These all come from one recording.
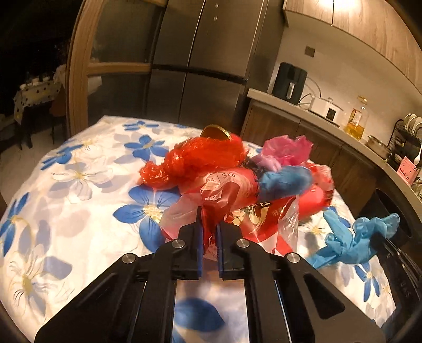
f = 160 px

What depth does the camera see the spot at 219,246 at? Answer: about 8.0 cm
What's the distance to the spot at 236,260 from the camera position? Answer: about 6.9 cm
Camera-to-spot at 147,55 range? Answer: about 94.6 cm
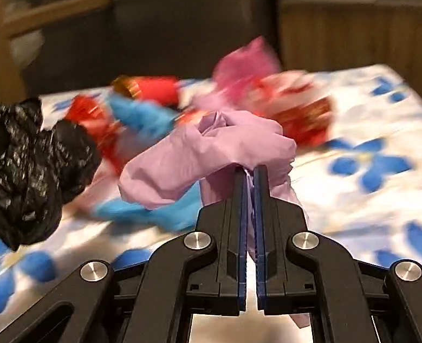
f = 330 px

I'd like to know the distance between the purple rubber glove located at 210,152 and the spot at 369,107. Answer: about 38.3 cm
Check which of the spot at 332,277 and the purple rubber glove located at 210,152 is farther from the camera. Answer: the purple rubber glove located at 210,152
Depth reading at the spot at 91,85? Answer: about 143.7 cm
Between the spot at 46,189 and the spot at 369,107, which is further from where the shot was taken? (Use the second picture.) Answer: the spot at 369,107
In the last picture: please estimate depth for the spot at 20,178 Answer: about 15.7 cm
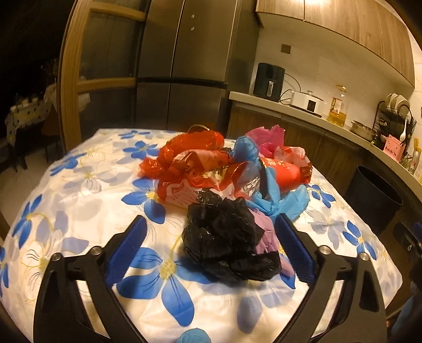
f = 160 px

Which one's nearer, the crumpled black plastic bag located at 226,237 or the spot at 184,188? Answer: the crumpled black plastic bag located at 226,237
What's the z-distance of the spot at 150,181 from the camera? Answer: about 25.6 cm
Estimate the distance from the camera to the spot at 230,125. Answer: about 101.3 cm
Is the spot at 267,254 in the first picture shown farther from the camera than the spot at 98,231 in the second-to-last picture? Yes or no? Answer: no
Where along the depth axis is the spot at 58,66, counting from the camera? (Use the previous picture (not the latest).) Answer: about 127.7 cm
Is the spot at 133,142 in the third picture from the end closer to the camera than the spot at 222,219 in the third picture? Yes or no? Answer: no
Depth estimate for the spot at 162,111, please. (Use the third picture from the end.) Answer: about 104.6 cm
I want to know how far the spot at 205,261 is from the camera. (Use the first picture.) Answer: about 14.9 cm
